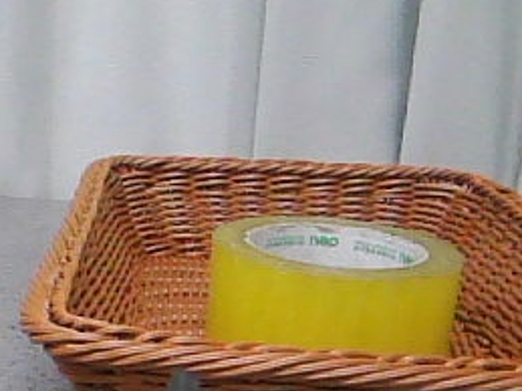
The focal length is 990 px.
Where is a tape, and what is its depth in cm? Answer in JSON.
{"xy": [307, 283], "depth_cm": 39.8}
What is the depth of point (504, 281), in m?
0.50
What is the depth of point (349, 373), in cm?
29.7
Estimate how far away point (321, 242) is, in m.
0.48
